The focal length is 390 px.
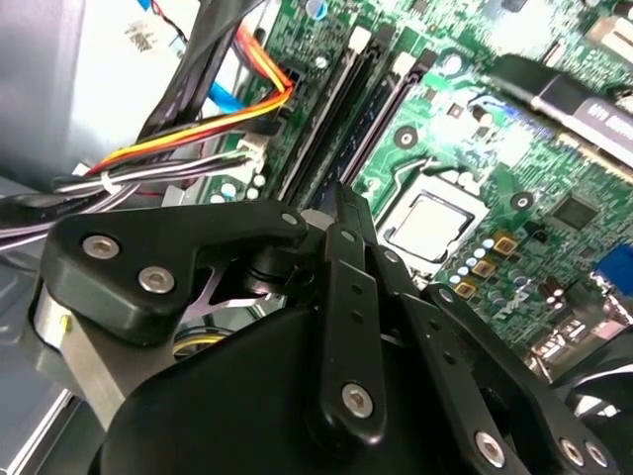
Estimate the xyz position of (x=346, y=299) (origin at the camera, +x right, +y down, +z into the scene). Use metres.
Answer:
(0.007, 0.014, 0.086)

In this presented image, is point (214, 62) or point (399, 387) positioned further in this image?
point (214, 62)

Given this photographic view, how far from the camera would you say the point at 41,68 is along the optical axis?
203 mm

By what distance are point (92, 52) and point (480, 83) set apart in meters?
0.19

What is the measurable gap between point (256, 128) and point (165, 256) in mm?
96

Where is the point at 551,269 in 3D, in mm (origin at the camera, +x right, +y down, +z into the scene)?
(143, 21, 235)

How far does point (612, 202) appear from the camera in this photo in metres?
0.21

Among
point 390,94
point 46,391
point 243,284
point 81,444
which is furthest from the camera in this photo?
point 81,444

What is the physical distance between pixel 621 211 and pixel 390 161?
13.1 centimetres

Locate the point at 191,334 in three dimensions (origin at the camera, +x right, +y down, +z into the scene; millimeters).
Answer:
(-76, 61, 239)

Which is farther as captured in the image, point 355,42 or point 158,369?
point 355,42

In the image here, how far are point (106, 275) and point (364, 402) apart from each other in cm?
4.9

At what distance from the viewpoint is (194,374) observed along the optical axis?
0.204 feet

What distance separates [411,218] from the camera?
0.706 ft

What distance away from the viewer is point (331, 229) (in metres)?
0.12

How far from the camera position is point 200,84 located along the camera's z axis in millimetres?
144

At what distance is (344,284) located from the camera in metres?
0.09

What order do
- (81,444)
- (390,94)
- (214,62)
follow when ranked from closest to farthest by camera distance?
(214,62)
(390,94)
(81,444)

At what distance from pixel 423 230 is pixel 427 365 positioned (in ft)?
0.48

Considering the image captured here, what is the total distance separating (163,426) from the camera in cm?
5.3

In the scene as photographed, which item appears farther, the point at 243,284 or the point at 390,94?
the point at 390,94

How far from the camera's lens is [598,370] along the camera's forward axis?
0.659 feet

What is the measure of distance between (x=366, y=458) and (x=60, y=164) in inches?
9.70
